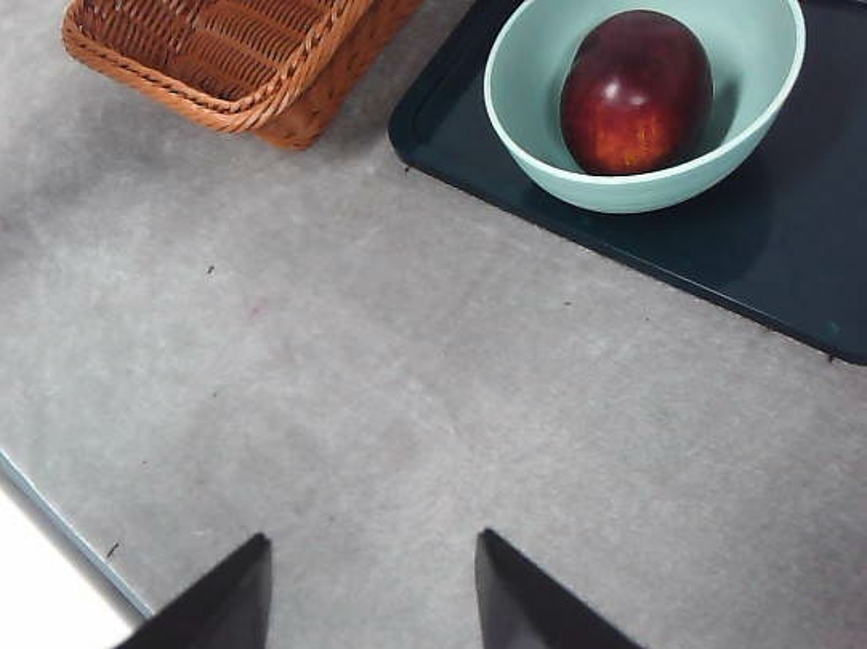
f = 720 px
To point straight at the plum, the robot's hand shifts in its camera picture up.
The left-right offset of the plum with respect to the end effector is 0.10 meters right.
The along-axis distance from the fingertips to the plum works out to 0.20 meters.
